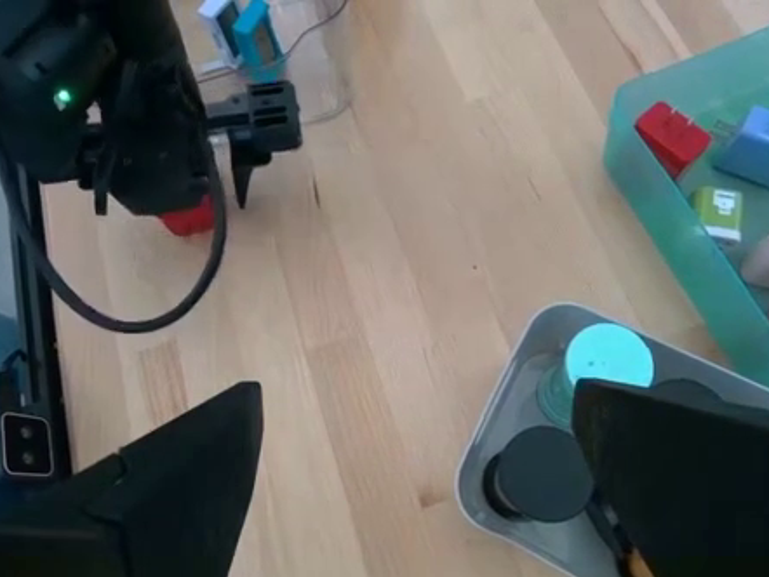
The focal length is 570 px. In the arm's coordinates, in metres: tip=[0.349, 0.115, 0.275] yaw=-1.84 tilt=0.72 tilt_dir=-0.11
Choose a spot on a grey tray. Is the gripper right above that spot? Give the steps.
Grey tray: pixel (526, 386)
Where the gripper would land: (449, 483)
Error right in the picture ≈ 0.055 m
Error up in the picture ≈ 0.063 m
Picture right, in the arm's axes = (cos(yaw), sin(yaw)) = (cos(-1.84), sin(-1.84)) = (-0.266, -0.964)
Picture up, in the arm's axes = (-sin(yaw), cos(yaw)) = (0.964, -0.266)
Move = error right × picture right + error up × picture up = 0.055 × (-0.266, -0.964) + 0.063 × (0.964, -0.266) = (0.046, -0.070) m
Goal = tip + move = (0.349, 0.115) + (0.046, -0.070) = (0.395, 0.045) m
Length of the move = √(0.046² + (-0.070)²) = 0.084 m
Lined up (within 0.02 m)? 0.084 ≥ 0.02, so no
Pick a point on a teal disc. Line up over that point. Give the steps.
Teal disc: pixel (609, 355)
Where the gripper would land: (449, 483)
Error right in the picture ≈ 0.088 m
Error up in the picture ≈ 0.058 m
Picture right, in the arm's axes = (cos(yaw), sin(yaw)) = (cos(-1.84), sin(-1.84)) = (-0.266, -0.964)
Picture up, in the arm's axes = (-sin(yaw), cos(yaw)) = (0.964, -0.266)
Move = error right × picture right + error up × picture up = 0.088 × (-0.266, -0.964) + 0.058 × (0.964, -0.266) = (0.033, -0.100) m
Goal = tip + move = (0.349, 0.115) + (0.033, -0.100) = (0.382, 0.015) m
Length of the move = √(0.033² + (-0.100)²) = 0.105 m
Lined up to begin with (within 0.02 m)? 0.105 ≥ 0.02, so no
